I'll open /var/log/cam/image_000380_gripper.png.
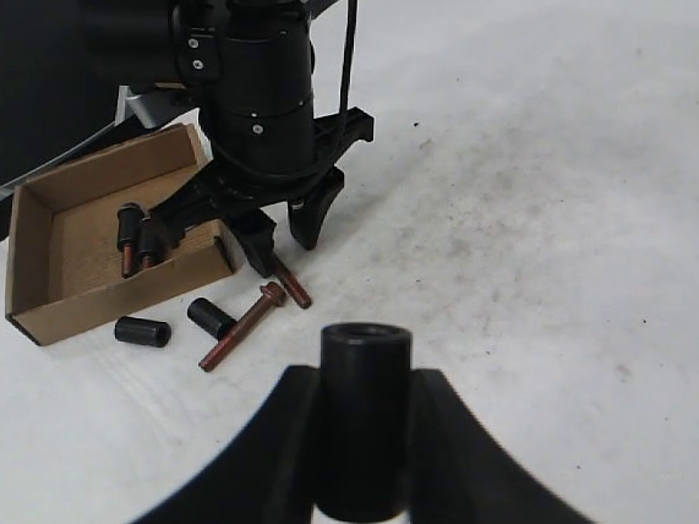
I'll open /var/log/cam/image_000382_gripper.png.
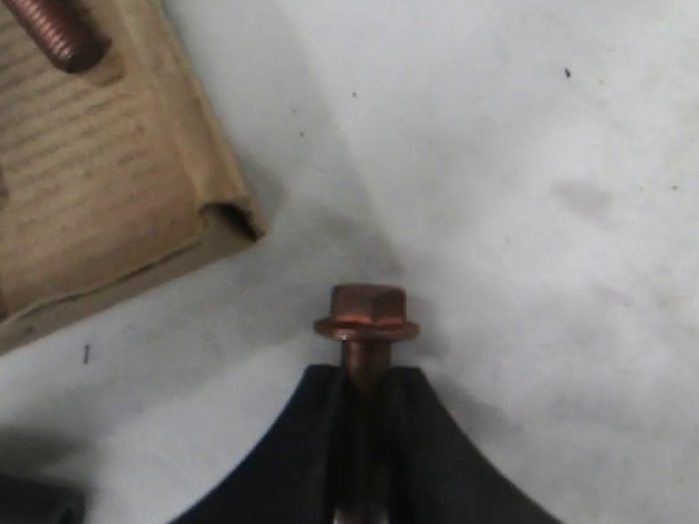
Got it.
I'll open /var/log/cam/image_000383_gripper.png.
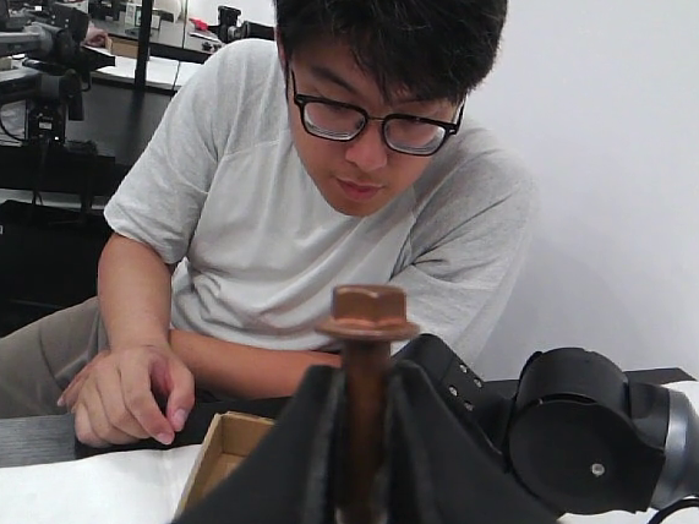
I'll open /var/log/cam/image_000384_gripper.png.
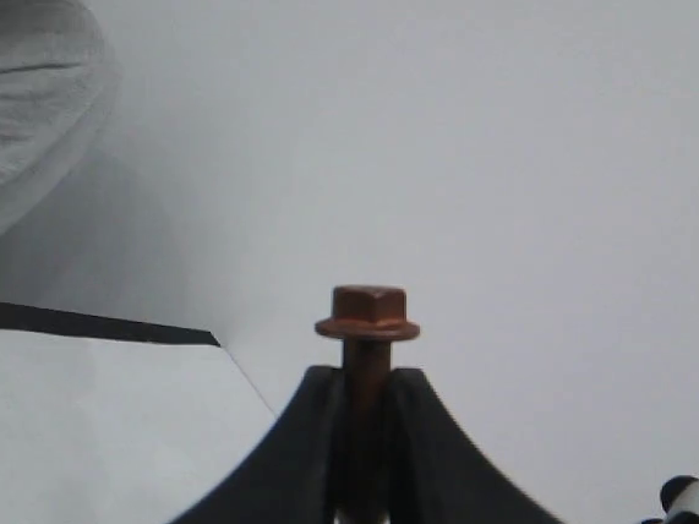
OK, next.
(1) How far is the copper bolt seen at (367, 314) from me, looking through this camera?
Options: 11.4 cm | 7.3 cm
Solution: 11.4 cm
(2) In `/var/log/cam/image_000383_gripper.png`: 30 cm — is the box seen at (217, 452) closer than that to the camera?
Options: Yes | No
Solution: No
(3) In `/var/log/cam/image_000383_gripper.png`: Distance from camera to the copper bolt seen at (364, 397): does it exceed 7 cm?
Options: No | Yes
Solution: Yes
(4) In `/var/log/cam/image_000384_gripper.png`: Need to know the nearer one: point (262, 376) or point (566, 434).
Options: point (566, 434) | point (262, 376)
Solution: point (566, 434)
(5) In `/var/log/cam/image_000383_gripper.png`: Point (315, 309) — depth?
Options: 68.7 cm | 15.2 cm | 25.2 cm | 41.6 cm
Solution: 68.7 cm
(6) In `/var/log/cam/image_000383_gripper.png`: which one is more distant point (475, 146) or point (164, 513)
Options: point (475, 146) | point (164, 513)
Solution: point (475, 146)
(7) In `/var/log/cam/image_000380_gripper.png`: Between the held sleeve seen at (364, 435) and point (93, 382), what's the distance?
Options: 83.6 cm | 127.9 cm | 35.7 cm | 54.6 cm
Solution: 35.7 cm
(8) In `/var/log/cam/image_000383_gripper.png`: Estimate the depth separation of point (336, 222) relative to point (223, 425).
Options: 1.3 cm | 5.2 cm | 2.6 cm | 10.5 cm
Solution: 10.5 cm
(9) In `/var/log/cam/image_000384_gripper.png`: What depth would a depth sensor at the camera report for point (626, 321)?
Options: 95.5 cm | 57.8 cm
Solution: 57.8 cm
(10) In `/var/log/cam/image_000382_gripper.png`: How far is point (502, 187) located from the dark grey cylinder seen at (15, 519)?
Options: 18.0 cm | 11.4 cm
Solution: 11.4 cm
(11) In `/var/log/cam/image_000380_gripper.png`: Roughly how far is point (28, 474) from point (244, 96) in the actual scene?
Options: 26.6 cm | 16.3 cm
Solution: 26.6 cm
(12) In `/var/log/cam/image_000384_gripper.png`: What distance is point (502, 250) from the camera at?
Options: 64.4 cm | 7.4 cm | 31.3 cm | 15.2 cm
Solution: 64.4 cm
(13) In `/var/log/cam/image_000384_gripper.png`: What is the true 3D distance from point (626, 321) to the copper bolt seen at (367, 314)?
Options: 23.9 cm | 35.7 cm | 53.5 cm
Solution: 53.5 cm
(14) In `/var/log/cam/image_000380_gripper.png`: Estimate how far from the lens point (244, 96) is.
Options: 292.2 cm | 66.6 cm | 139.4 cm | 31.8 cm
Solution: 31.8 cm
